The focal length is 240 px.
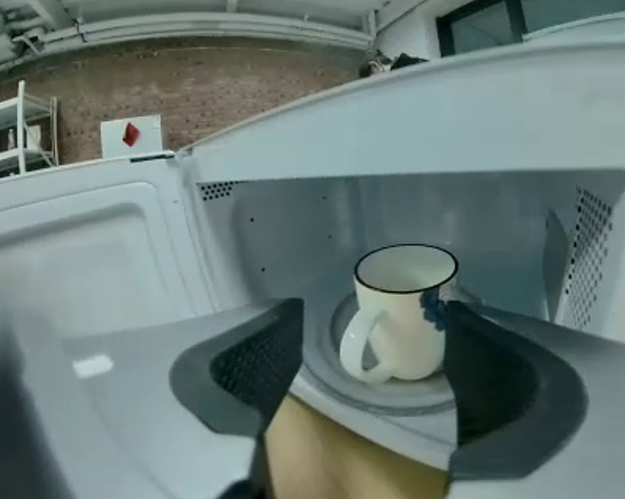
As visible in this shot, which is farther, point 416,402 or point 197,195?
point 197,195

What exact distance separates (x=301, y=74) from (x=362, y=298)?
313.5cm

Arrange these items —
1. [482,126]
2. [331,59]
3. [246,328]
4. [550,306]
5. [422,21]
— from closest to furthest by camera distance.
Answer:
[482,126]
[246,328]
[550,306]
[422,21]
[331,59]

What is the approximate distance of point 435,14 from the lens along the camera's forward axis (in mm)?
1597

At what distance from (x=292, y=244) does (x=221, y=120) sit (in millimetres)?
2625

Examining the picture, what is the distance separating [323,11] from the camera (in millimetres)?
2026

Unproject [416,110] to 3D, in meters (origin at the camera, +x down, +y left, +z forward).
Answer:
(-0.042, -0.030, 0.059)

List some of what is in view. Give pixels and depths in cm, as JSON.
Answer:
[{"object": "white cup", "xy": [405, 310], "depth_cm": 12.9}]

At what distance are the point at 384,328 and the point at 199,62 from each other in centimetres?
304.0

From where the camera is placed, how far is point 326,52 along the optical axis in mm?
2414

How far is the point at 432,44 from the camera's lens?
177.1 cm

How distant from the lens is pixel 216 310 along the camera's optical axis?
262mm

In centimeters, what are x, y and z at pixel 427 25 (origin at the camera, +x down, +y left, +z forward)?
(-244.3, -114.6, 167.1)

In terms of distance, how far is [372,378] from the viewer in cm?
17.9

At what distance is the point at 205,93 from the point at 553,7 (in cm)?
354.6

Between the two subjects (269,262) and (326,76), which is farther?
(326,76)

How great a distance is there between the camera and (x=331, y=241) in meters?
0.392

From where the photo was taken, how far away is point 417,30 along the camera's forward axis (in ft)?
5.742
